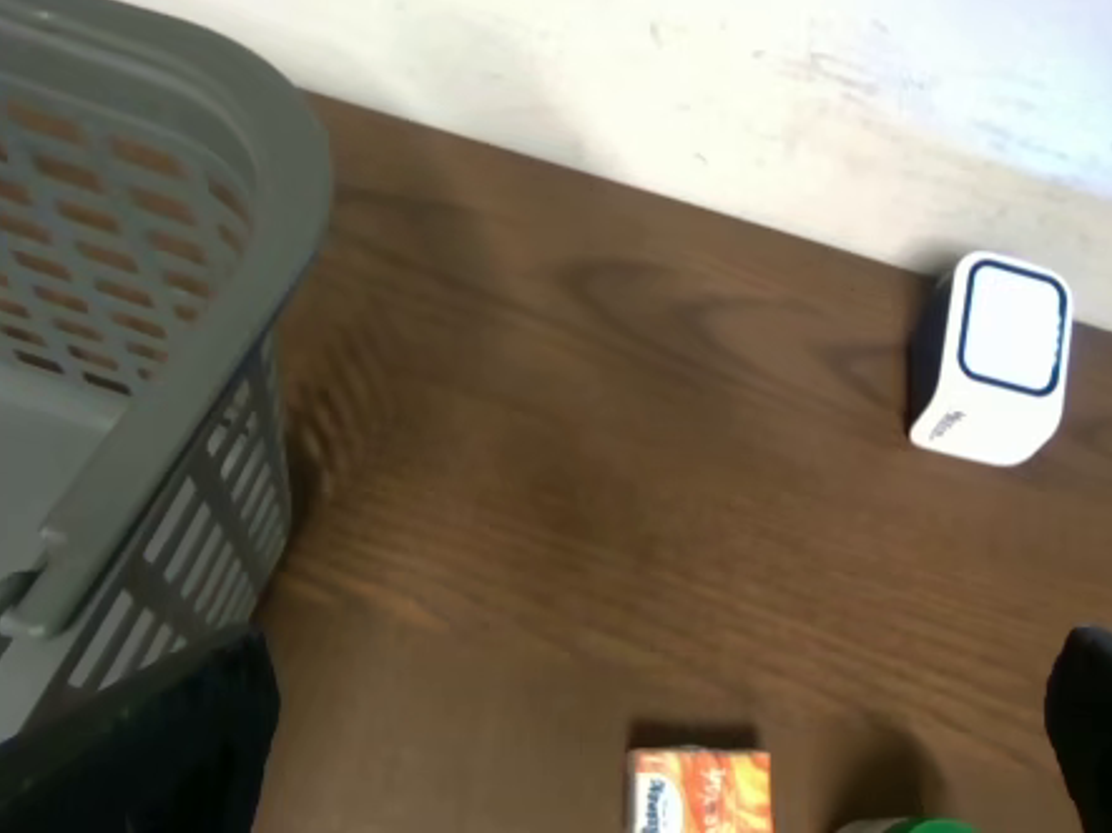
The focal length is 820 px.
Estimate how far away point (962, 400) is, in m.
0.523
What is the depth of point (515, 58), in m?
0.556
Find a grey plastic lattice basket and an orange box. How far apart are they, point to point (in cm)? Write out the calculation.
Grey plastic lattice basket: at (89, 179), depth ≈ 31.7 cm
Orange box: at (696, 791), depth ≈ 40.3 cm
Gap across the image ≈ 37.2 cm
Depth gap = 40.3 - 31.7 = 8.6 cm
Distance = √(gap across the image² + depth gap²) = √(37.2² + 8.6²) = 38.2 cm
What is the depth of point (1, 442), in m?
0.433
